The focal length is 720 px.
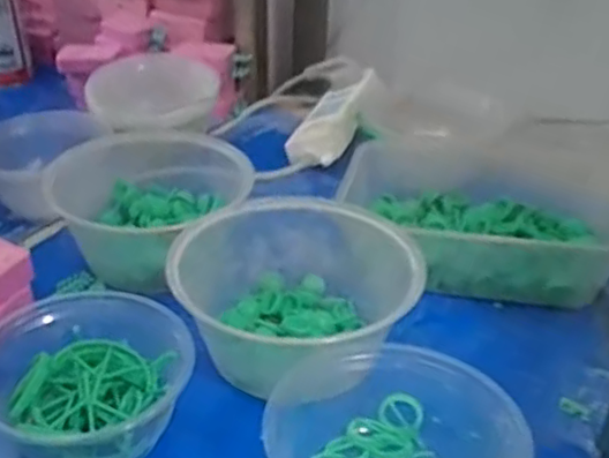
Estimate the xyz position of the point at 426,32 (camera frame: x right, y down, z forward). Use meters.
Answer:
(0.129, -0.211, 0.864)

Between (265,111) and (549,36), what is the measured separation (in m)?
0.30

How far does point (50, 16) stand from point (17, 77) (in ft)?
0.34

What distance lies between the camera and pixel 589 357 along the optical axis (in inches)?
21.05

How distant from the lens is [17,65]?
0.98 m

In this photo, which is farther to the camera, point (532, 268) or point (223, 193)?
point (223, 193)

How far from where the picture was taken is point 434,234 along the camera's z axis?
57.9 centimetres

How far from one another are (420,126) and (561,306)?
0.25m

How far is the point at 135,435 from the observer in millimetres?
423

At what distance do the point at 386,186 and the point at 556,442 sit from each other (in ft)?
0.93

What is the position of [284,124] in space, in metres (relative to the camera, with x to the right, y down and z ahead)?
(-0.027, -0.115, 0.853)

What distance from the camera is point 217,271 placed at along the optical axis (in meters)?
0.54

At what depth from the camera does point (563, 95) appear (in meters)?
0.83

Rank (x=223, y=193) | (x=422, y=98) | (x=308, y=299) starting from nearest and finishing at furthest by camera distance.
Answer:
(x=308, y=299) → (x=223, y=193) → (x=422, y=98)

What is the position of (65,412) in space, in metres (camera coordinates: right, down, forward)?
(-0.143, 0.110, 0.409)

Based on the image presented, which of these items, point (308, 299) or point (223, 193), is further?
point (223, 193)

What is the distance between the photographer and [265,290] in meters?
0.55

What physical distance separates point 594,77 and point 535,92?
2.21 inches

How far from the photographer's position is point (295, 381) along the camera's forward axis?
408 mm

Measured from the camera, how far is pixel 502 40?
2.753ft

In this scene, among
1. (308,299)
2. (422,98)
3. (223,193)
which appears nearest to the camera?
(308,299)

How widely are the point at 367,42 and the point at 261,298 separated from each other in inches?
17.12
